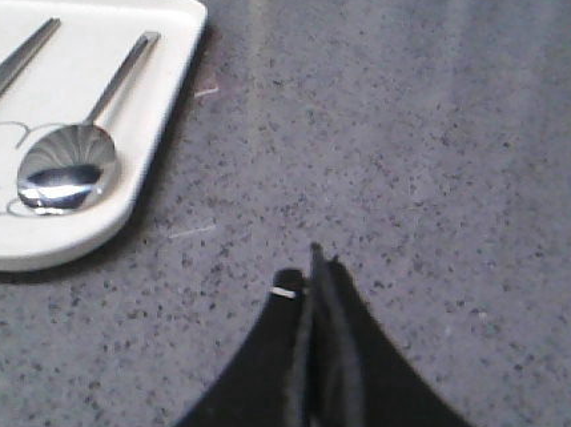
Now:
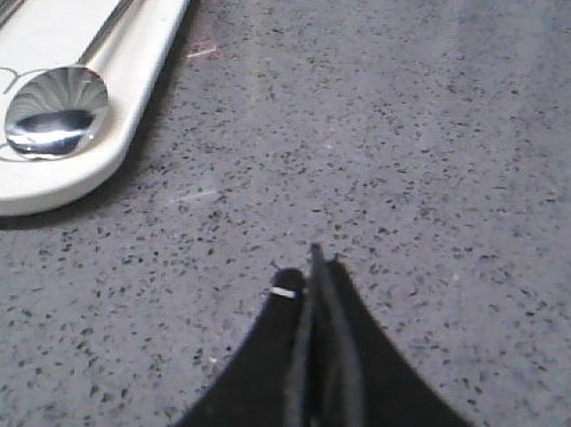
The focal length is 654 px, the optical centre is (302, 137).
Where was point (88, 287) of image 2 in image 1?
[95, 342]
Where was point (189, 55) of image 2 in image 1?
[193, 107]
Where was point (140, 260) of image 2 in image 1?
[145, 314]
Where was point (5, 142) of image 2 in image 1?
[17, 197]
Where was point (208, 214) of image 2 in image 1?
[210, 268]
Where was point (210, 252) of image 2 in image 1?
[212, 306]
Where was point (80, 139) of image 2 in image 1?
[89, 193]
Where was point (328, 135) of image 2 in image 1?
[325, 188]
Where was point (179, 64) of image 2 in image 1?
[183, 117]
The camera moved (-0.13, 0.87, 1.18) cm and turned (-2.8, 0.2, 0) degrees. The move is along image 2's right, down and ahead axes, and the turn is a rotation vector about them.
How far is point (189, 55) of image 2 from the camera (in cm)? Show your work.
Same point in image 1: (193, 107)
Lens distortion: small
Corrected for the turn = (193, 107) rotated by (2.8, -0.2, 0) degrees = (190, 75)
Disparity in y = 75 - 55 = 20 px
Pixels from centre = 75 - 137 = -62 px
Depth = (focal length × move down - pixels from centre × move ahead) / disparity = (654 × 0.87 - (-62) × 1.18) / 20 = (568.98 - (-73.16)) / 20 = 642.14 / 20 = 32.1 cm
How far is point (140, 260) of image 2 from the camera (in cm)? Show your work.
Same point in image 1: (145, 314)
Lens distortion: small
Corrected for the turn = (145, 314) rotated by (2.8, -0.2, 0) degrees = (144, 280)
Disparity in y = 280 - 260 = 20 px
Pixels from centre = 280 - 137 = 143 px
Depth = (focal length × move down - pixels from centre × move ahead) / disparity = (654 × 0.87 - 143 × 1.18) / 20 = (568.98 - 168.74) / 20 = 400.24 / 20 = 20.0 cm
